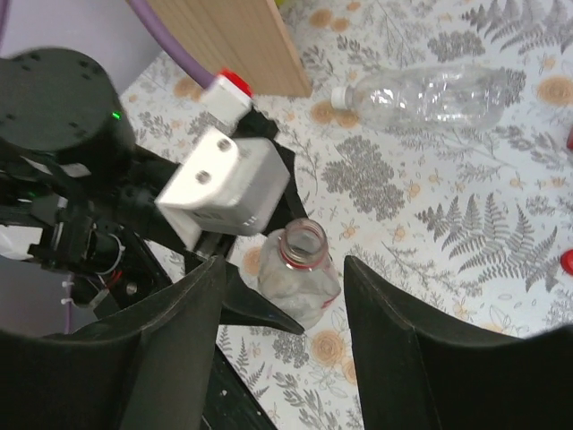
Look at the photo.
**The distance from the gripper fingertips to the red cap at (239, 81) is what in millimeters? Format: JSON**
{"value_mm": 87}

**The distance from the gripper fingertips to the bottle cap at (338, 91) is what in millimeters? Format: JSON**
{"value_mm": 379}

